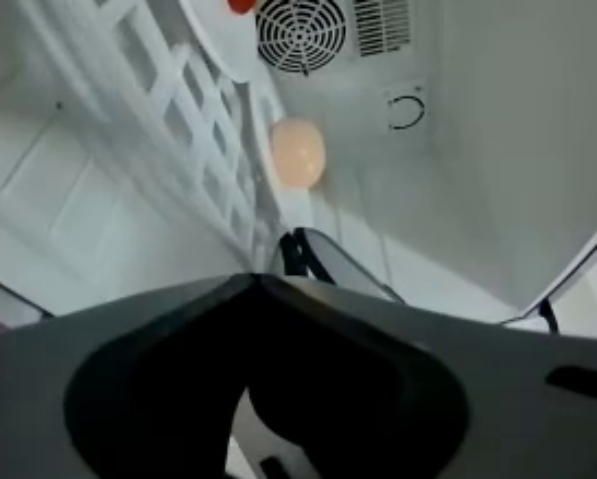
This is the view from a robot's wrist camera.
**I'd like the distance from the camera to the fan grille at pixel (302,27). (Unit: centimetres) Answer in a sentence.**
Relative to the camera, the fan grille at pixel (302,27) sits at a depth of 22.2 centimetres.

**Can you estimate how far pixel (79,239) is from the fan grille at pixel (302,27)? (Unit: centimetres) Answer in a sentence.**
Measured point to point, the fan grille at pixel (302,27) and pixel (79,239) are 29.1 centimetres apart.

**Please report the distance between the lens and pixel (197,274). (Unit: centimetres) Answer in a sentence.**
Pixel (197,274) lies at roughly 34.1 centimetres from the camera.

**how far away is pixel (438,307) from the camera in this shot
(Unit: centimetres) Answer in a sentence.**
Along the camera's viewing axis, pixel (438,307) is 28.4 centimetres out.

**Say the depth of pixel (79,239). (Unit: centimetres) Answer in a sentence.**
Pixel (79,239) is at a depth of 29.3 centimetres.

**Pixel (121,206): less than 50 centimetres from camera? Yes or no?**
yes

